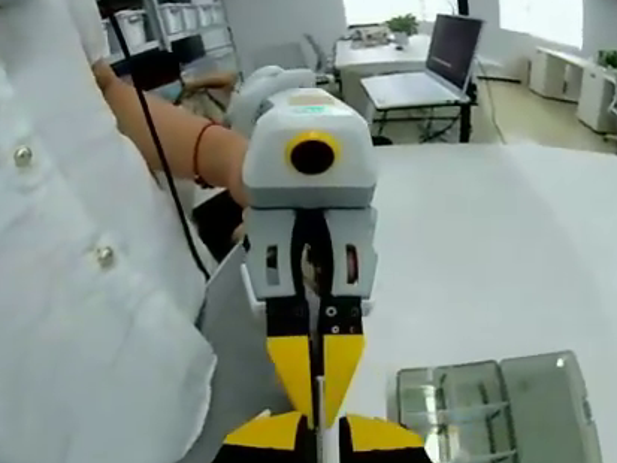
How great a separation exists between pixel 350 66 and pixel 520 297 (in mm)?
1998

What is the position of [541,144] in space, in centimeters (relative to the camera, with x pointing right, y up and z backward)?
(210.9, 89.4, -225.9)

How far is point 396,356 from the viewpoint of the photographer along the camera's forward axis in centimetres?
35.8

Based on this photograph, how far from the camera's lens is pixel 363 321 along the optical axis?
407mm

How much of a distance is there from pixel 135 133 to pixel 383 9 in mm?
4665

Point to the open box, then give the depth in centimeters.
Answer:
(552, 417), 22.2 centimeters

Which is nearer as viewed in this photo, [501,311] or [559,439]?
[559,439]

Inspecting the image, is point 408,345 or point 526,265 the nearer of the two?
point 408,345

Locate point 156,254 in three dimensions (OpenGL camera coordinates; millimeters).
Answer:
(-115, -14, -218)

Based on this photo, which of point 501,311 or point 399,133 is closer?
point 501,311

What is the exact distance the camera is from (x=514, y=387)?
260 millimetres

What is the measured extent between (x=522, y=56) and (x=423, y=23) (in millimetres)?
1689

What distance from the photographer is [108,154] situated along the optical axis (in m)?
0.19

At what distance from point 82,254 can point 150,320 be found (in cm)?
6.5

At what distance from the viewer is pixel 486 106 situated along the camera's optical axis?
306.3 centimetres

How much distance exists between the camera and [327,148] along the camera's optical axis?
0.514 feet

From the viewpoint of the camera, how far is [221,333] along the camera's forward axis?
294 millimetres

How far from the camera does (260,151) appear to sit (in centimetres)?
16.3
